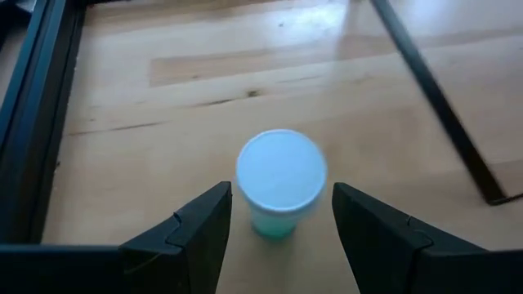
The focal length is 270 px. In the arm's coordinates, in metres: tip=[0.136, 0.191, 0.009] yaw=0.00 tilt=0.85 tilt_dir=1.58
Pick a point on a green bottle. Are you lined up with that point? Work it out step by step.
Green bottle: pixel (278, 184)
Spot straight below the gripper: (287, 195)
Gap right in the picture ≈ -0.005 m
Gap up in the picture ≈ -0.009 m, after correcting for the viewing angle (in raw pixels, the point is above the landing spot)
Picture right, in the arm's axes = (cos(yaw), sin(yaw)) = (cos(0.00), sin(0.00)) = (1.000, 0.000)
Picture up, in the arm's axes = (-sin(yaw), cos(yaw)) = (0.000, 1.000)
Move = gap right · picture right + gap up · picture up = -0.005 · (1.000, 0.000) + (-0.009) · (0.000, 1.000) = (-0.005, -0.009) m
Target = tip + move = (0.136, 0.191) + (-0.005, -0.009) = (0.131, 0.182) m
Distance to move = √((-0.005)² + (-0.009)²) = 0.010 m
Lined up (within 0.02 m)? 0.010 < 0.02, so yes
